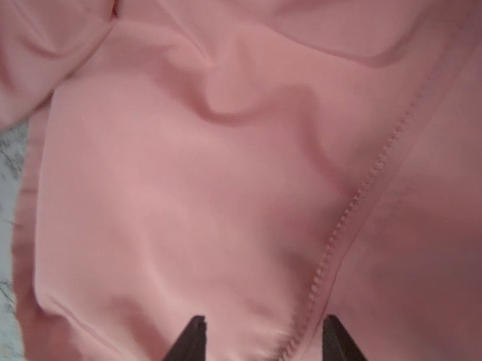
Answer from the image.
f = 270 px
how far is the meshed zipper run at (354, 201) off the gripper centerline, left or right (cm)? Right 4.3cm
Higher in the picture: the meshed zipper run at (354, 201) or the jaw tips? The meshed zipper run at (354, 201)
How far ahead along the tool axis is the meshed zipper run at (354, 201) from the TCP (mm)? 44mm
